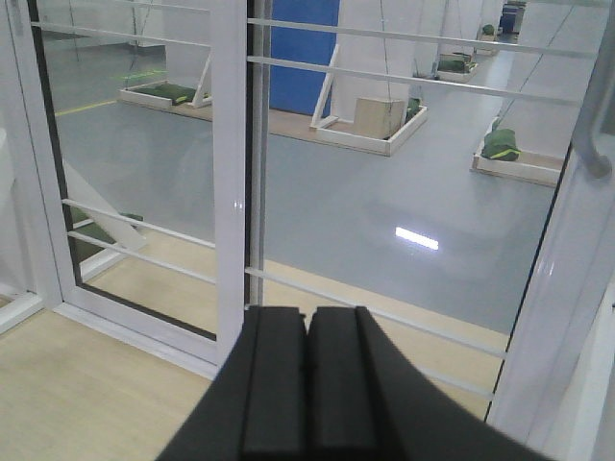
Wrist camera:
depth of the spot at (59, 154) relative to the spot at (525, 274), how much more -> 17.7 inches
What is the Euclidean distance between the spot at (478, 25) and the spot at (525, 274)? -> 18.1 inches
Which one is closer to the lens, the spot at (164, 279) or the spot at (568, 167), in this image? -> The spot at (568, 167)
For this image, determine the depth of the spot at (478, 25). -> 29.3 inches
